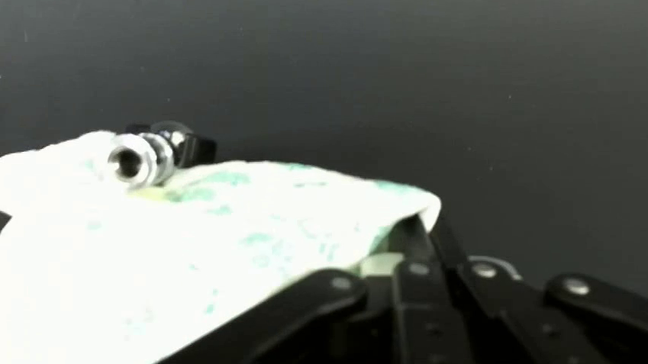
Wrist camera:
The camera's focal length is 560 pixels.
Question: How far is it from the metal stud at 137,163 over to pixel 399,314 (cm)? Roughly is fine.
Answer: About 9 centimeters

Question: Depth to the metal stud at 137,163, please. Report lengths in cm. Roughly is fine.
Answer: About 15 centimeters

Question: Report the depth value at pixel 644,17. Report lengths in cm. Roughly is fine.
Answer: About 33 centimeters

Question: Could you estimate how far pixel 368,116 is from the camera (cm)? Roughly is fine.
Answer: About 34 centimeters

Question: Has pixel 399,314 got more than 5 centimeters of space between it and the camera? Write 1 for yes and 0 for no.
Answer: 1

